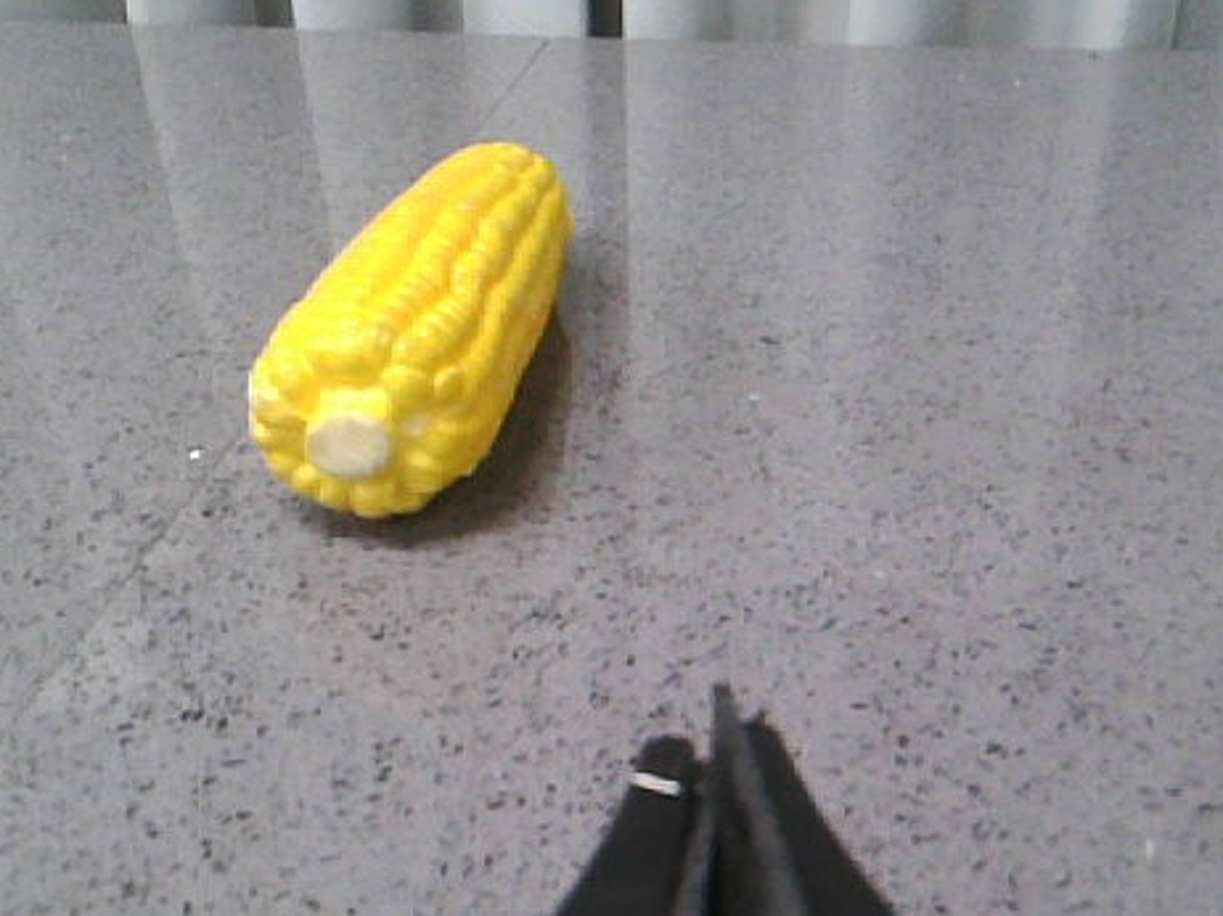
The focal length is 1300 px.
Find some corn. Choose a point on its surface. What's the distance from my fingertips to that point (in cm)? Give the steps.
Where the fingertips would meet: at (726, 832), depth ≈ 11.7 cm
Corn: at (379, 385), depth ≈ 25.2 cm
Forward = object depth − fingertip depth = 25.2 − 11.7 = 13.5 cm
Right of the fingertips ≈ -6.3 cm
Down from the fingertips ≈ -4.9 cm
Straight-line distance = √(forward² + right² + down²) = √(13.5² + (-6.3)² + (-4.9)²) = 15.7 cm
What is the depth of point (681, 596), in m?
0.25
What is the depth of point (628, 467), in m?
0.30
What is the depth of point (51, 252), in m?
0.41
